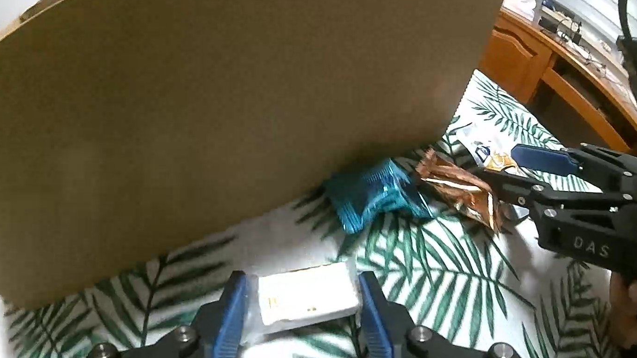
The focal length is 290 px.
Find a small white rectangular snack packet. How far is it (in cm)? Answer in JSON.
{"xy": [308, 301], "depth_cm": 10.8}
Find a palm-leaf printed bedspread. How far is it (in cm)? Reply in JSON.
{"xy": [424, 278], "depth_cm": 13.2}
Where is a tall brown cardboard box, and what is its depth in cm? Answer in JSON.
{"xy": [215, 92], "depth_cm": 7.7}
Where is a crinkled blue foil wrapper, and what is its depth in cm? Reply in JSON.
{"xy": [373, 194], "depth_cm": 13.1}
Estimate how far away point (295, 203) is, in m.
0.154
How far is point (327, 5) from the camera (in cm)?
6.9
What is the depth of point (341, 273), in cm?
11.6
